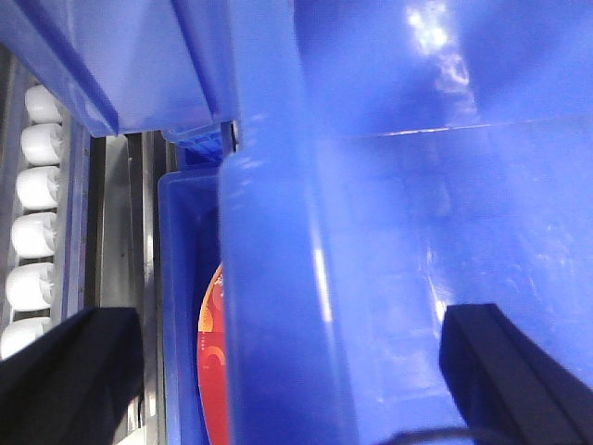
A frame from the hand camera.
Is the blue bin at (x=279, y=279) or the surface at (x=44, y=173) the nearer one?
the blue bin at (x=279, y=279)
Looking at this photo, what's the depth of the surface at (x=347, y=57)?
roughly 9.2 in
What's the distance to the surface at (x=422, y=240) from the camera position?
roughly 11.0 in
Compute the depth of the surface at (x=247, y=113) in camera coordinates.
roughly 4.2 in
